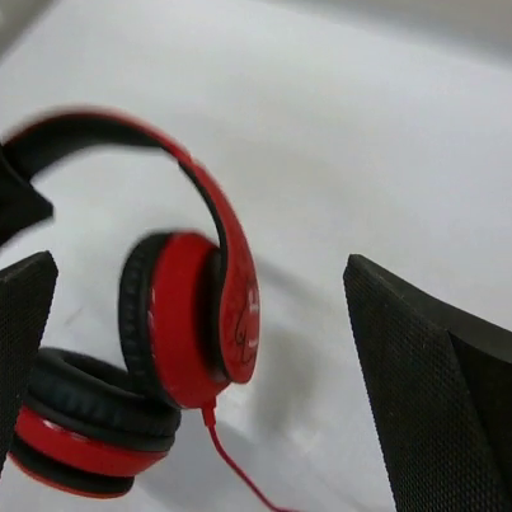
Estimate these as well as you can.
Query: Pushing the ear cup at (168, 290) from its right side in the image, would it travel toward the middle or the edge of the photo?
Result: the edge
Query: The ear cup sits toward which compass direction, west or east, if this photo was taken with the camera level and looking north?
Result: west
Query: Starting from the middle of the photo, should the arm slide left or right to touch the headphones?
Result: left
Query: Is 'go right' good advice for getting the gripper to the headphones, judging by the camera view?
Result: no
Query: If the image is covered over from the top downward, is the headphones hidden before the ear cup?
Result: no
